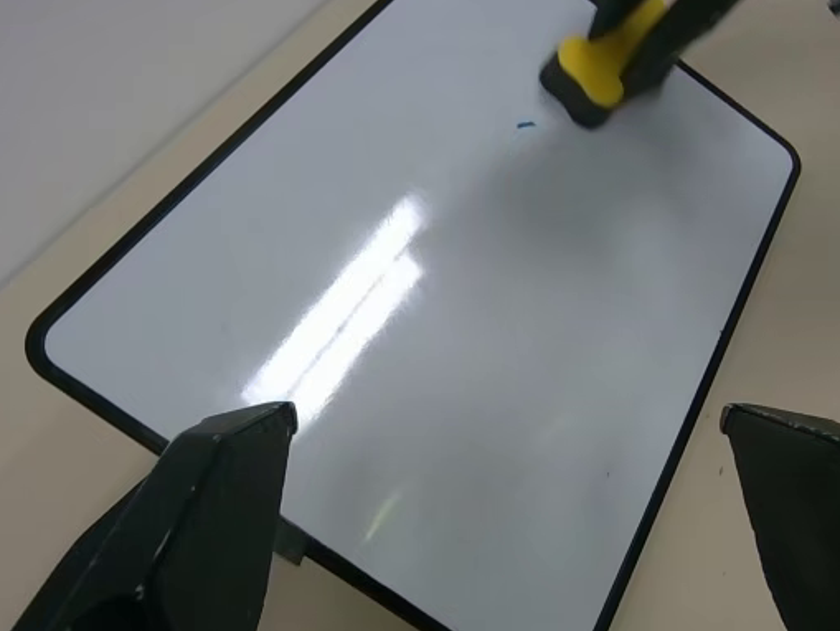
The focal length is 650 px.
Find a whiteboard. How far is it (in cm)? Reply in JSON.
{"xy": [489, 293], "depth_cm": 23.5}
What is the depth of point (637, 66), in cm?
24.7
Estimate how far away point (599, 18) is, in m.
0.246
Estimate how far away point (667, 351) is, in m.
0.251
